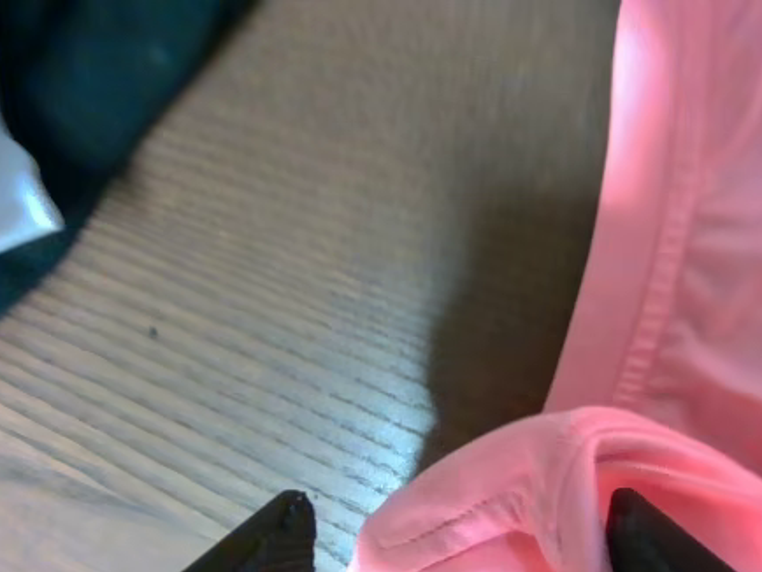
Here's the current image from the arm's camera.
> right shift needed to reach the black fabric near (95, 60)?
Nope
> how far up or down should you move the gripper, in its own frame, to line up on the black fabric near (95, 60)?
Up 6.8 centimetres
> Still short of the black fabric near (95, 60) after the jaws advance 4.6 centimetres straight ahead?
Yep
